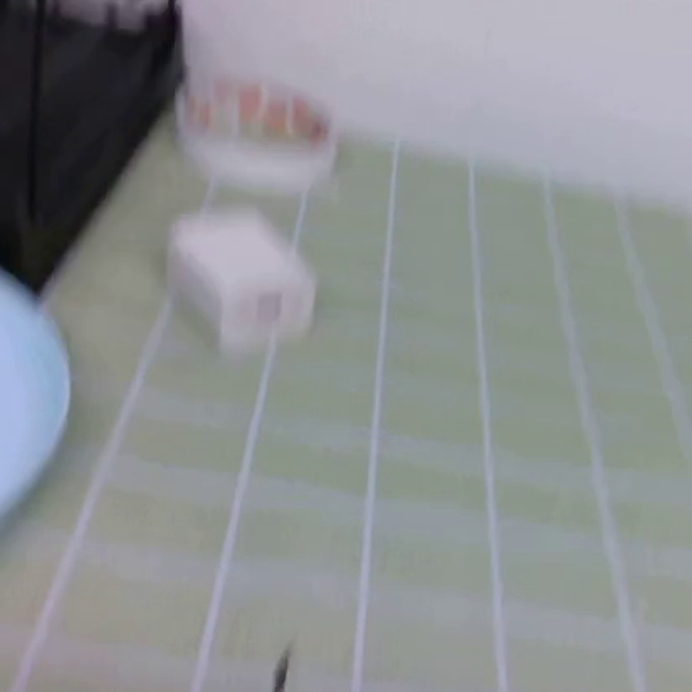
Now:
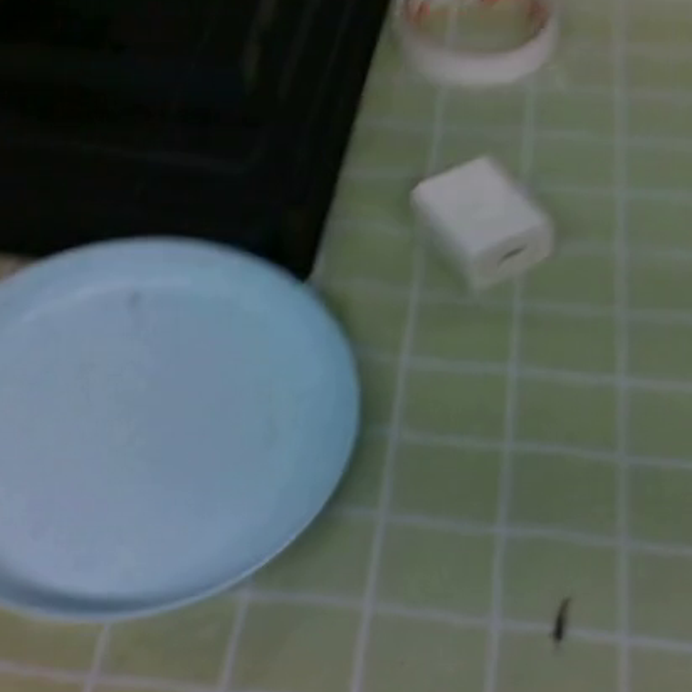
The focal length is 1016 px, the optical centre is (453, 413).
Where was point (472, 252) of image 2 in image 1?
[226, 288]
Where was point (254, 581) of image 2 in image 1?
out of view
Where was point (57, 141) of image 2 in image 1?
out of view
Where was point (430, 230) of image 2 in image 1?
[181, 278]
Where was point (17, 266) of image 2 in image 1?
out of view
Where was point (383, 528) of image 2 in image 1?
[75, 552]
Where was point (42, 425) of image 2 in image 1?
out of view
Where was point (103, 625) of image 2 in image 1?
out of view
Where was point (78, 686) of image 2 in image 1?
out of view
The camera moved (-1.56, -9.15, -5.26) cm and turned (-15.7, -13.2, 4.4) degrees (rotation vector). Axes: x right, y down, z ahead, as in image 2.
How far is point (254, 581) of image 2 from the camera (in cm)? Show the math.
Match in image 1: out of view, so can't triangulate
Estimated depth ≈ 40.1 cm
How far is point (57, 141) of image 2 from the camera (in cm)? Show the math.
Match in image 1: out of view, so can't triangulate
Estimated depth ≈ 47.8 cm
